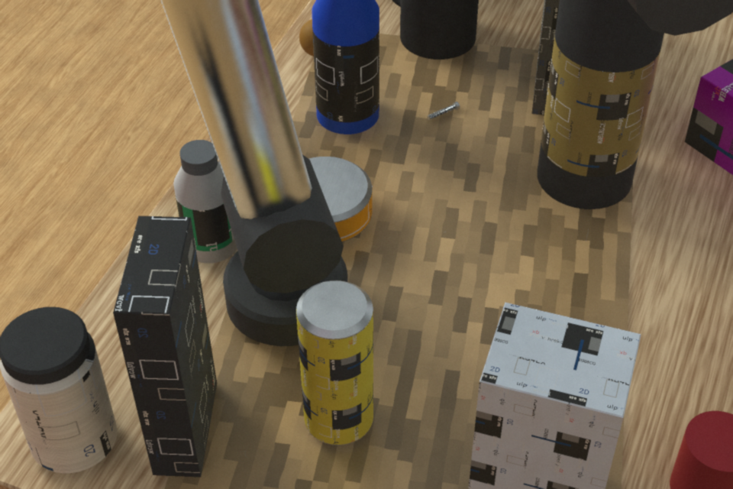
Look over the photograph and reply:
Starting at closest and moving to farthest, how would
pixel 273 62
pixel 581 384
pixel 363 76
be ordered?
pixel 581 384 < pixel 273 62 < pixel 363 76

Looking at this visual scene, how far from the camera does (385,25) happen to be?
1.269 meters

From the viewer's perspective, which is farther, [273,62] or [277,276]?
[277,276]

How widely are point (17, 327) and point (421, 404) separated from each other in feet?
1.013

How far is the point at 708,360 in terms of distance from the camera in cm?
95.2

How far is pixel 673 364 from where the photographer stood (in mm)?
949

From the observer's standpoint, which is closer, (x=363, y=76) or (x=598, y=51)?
(x=598, y=51)

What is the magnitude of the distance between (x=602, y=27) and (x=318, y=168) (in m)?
0.282

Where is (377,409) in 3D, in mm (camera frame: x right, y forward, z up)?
(9, 918, -128)

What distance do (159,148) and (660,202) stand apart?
150.6cm

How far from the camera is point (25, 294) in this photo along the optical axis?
2.135 m

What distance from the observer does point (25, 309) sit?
6.925 ft

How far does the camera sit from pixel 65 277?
2163mm

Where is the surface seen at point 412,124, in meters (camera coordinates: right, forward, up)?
(0.045, 1.153, 0.116)

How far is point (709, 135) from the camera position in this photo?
110.3 centimetres

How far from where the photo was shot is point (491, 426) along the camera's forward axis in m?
0.761

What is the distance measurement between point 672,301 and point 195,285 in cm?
41.4

